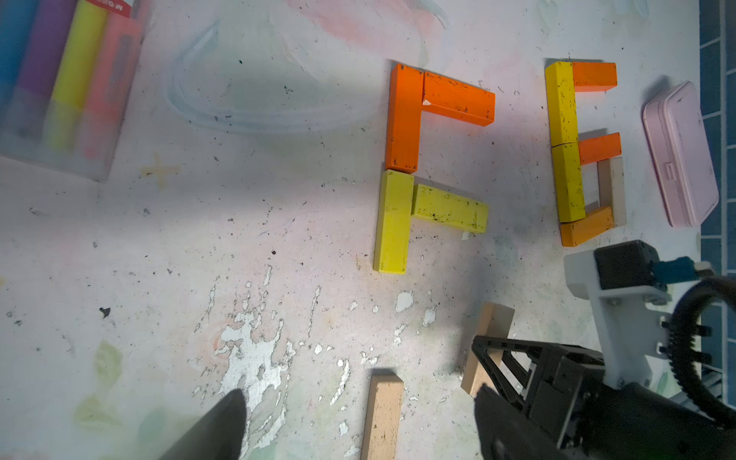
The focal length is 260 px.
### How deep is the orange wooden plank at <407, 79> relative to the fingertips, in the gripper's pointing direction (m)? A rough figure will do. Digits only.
0.22

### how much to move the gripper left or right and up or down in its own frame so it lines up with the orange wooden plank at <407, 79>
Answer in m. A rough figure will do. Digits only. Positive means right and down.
0.04, -0.11

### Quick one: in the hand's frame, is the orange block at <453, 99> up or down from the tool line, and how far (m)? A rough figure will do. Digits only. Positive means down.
-0.09

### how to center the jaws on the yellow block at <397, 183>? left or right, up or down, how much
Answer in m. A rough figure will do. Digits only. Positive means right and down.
0.03, -0.03

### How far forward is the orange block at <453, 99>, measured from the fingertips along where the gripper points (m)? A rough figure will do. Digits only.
0.23

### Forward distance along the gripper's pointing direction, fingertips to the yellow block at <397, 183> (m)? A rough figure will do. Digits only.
0.18

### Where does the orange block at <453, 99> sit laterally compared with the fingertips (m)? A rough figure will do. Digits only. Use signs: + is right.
0.09

